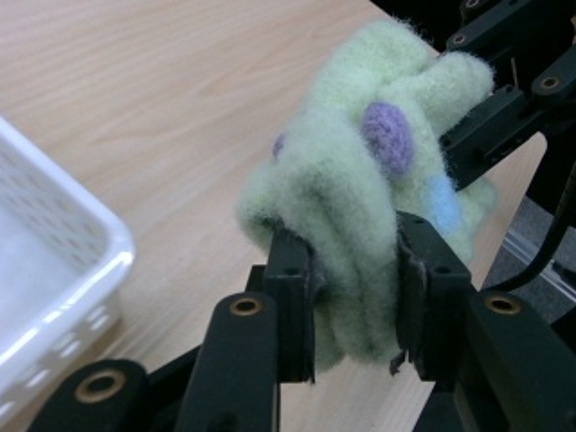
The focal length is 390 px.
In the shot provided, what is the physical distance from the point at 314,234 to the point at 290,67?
305 mm

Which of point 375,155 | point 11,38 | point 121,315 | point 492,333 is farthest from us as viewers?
point 11,38

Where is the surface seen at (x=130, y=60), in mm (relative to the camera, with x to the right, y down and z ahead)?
(-118, -118, 304)

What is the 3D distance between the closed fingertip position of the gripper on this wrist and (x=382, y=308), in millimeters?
28

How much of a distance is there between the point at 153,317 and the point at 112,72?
0.186 meters

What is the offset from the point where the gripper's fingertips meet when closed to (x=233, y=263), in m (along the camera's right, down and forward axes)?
(-0.051, 0.021, 0.128)

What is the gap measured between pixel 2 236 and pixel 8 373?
0.126 meters

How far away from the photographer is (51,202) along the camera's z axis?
16.5cm

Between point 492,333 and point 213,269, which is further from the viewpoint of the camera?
point 213,269

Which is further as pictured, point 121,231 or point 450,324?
point 121,231

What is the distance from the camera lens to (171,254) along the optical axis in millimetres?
233

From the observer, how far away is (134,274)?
221mm

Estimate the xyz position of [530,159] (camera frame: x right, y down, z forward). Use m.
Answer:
(0.251, -0.059, 0.385)

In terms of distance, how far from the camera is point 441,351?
0.069 metres

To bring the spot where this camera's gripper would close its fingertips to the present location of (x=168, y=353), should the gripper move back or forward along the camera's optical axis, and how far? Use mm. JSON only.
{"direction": "forward", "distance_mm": 92}

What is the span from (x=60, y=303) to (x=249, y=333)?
3.65 inches

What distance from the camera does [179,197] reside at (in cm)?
25.4

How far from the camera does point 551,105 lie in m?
0.117

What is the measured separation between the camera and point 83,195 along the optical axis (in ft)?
0.489

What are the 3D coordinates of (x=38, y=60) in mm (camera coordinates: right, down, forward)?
(-171, -107, 281)

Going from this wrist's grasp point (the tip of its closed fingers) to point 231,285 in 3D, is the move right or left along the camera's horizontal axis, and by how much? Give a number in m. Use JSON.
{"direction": "left", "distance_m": 0.051}

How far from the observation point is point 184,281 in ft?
0.743

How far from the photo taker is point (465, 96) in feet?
0.404

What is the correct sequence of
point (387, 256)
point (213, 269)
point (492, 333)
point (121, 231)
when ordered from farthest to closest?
point (213, 269) → point (121, 231) → point (387, 256) → point (492, 333)

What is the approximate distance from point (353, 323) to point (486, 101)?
89 millimetres

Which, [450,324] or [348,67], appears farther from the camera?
[348,67]

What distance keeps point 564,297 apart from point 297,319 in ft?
4.839
